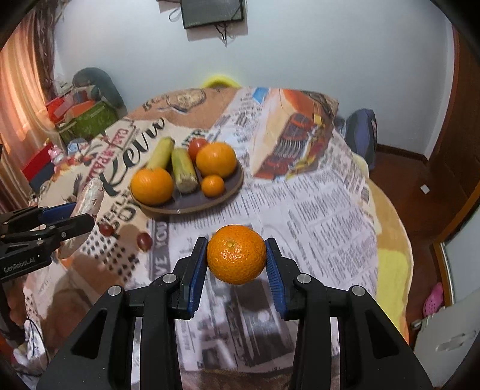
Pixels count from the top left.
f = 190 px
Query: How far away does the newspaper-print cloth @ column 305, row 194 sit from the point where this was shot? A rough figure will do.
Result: 27 centimetres
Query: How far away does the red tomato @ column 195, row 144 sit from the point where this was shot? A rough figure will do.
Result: 33 centimetres
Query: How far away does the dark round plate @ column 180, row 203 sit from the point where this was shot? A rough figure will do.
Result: 27 centimetres
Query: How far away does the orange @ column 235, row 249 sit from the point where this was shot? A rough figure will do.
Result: 10 centimetres
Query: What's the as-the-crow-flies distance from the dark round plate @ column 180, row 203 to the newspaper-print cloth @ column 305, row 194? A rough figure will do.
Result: 19 centimetres
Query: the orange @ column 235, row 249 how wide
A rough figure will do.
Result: 3 centimetres
